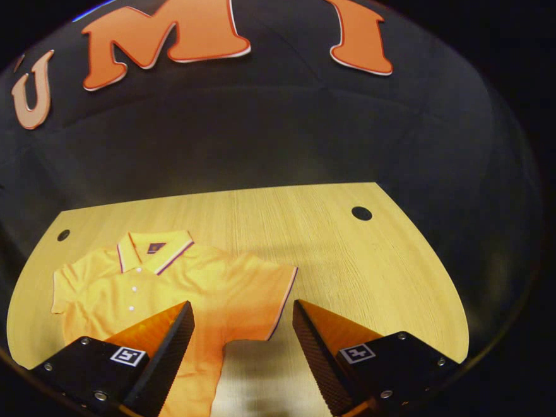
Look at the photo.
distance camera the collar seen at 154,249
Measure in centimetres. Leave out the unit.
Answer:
33.7
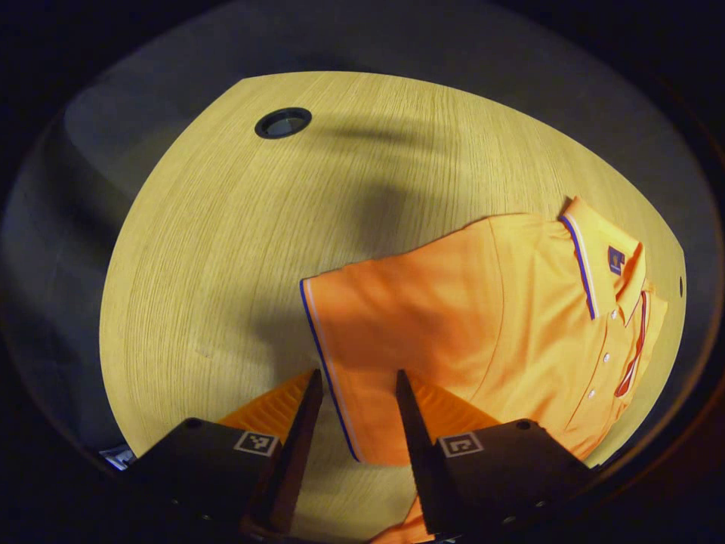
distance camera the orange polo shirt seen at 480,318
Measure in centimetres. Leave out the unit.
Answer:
15.0
